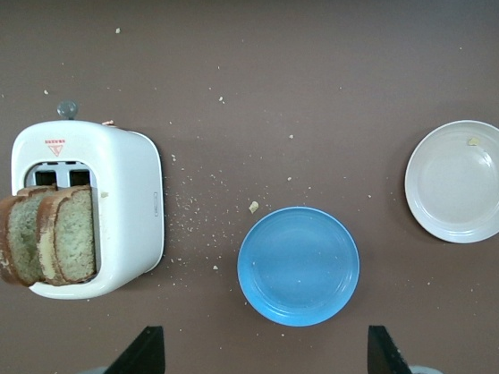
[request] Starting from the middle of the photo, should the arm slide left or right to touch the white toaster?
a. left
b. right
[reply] a
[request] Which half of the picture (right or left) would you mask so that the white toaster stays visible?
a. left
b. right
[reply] b
